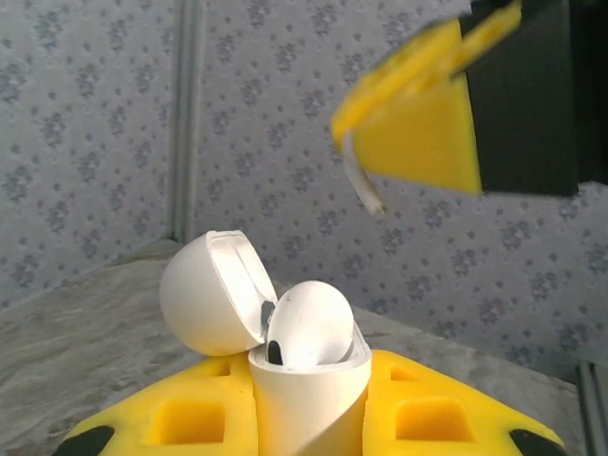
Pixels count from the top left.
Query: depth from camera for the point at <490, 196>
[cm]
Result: 67.0
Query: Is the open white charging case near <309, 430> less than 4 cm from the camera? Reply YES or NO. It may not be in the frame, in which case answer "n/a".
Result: NO
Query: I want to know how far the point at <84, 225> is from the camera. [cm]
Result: 71.8
